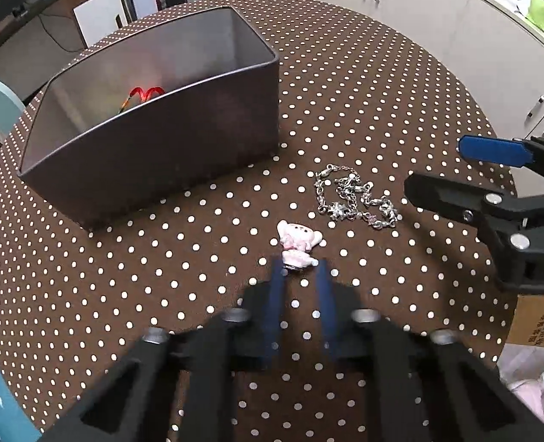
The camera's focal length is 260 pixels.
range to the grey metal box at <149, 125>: 9.8 cm
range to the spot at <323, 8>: 26.3 cm
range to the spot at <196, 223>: 14.3 cm
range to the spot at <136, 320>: 12.1 cm
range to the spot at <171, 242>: 13.9 cm
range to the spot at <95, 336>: 11.6 cm
